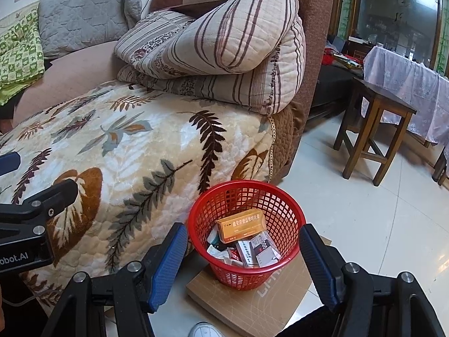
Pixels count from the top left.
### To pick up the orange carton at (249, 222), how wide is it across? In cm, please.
5

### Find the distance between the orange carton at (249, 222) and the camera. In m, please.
0.42

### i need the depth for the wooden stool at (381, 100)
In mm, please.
694

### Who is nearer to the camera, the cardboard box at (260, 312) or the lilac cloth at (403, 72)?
cardboard box

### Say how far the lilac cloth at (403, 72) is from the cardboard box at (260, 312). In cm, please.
164

